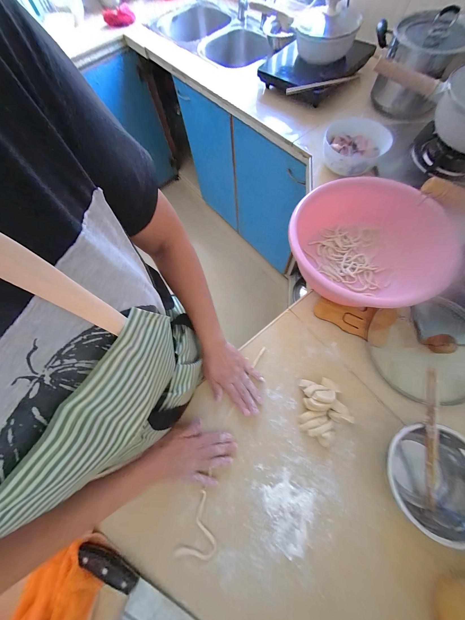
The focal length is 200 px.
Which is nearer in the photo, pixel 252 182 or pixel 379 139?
pixel 379 139

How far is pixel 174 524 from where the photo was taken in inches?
14.28

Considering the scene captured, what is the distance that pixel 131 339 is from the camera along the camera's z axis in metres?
0.186

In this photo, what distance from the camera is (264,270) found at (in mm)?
1449

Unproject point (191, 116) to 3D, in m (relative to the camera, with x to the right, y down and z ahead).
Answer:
(-0.217, -1.018, 1.070)

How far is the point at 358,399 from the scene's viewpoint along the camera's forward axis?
1.357 ft

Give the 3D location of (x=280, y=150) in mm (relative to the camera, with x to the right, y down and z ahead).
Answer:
(179, -597, 761)

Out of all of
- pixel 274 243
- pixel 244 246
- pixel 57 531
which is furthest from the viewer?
pixel 244 246

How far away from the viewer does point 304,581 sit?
0.335 meters

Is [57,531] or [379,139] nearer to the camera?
[57,531]

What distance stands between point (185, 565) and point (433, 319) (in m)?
0.679

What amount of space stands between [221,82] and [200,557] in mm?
1575

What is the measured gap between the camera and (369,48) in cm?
76.8

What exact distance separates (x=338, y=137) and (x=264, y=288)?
92.9cm

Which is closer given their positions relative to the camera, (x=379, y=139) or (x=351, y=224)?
(x=351, y=224)

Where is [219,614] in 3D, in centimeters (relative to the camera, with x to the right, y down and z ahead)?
(-2.1, 48.8, 32.5)

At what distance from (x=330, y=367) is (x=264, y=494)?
0.270 meters

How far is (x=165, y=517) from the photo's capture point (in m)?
0.366

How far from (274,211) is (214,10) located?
1.215 m

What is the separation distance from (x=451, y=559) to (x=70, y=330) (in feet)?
2.091

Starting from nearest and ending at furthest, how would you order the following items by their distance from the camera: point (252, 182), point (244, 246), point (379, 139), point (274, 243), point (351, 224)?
1. point (351, 224)
2. point (379, 139)
3. point (252, 182)
4. point (274, 243)
5. point (244, 246)

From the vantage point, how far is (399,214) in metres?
0.481

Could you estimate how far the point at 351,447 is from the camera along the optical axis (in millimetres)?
390
